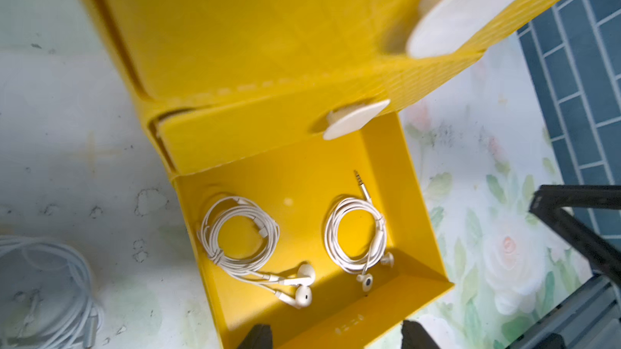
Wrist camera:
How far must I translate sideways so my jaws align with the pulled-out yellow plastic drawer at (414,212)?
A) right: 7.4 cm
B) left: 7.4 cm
A) right: 7.4 cm

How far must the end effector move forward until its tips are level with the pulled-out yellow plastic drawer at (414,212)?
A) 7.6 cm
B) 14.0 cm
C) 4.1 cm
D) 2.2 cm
B) 14.0 cm

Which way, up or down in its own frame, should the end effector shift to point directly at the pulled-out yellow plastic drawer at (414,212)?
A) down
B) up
A) down

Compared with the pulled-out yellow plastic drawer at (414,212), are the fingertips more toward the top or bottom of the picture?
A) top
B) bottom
B) bottom

